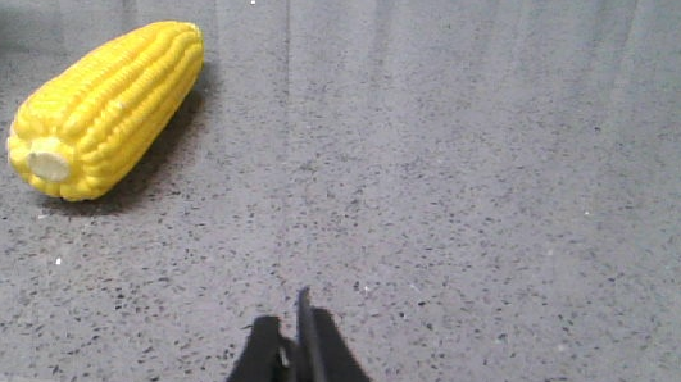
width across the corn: 5 cm.
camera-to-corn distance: 26 cm.
